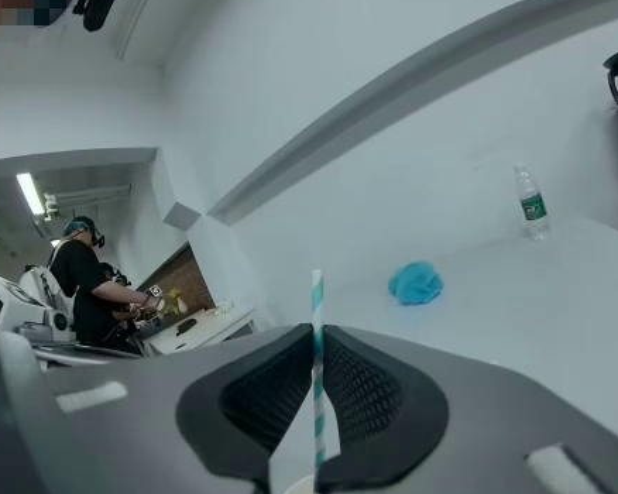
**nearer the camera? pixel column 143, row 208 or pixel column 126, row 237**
Pixel column 143, row 208, I think.

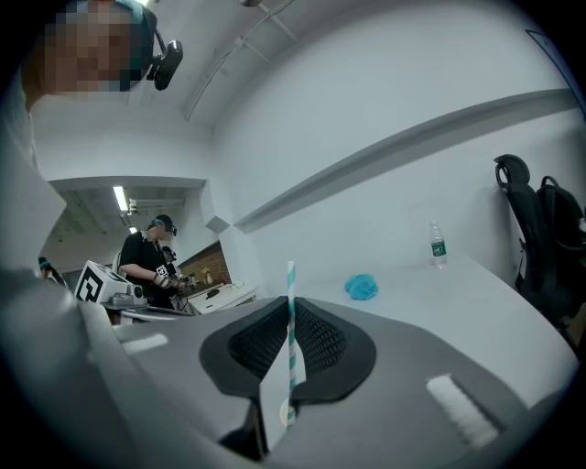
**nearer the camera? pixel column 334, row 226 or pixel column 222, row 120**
Pixel column 334, row 226, I think.

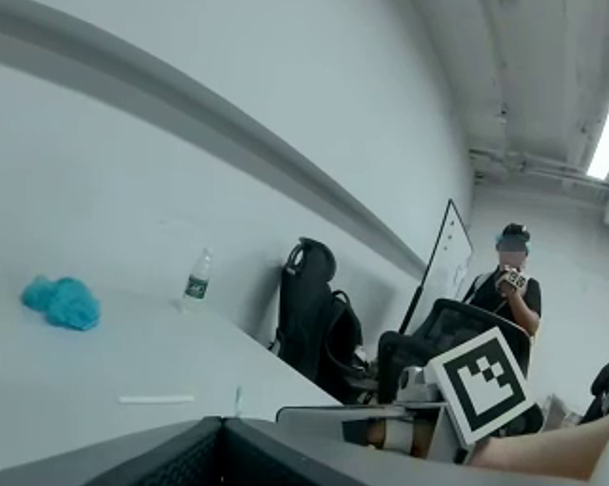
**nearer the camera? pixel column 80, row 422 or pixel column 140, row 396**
Pixel column 80, row 422, I think.

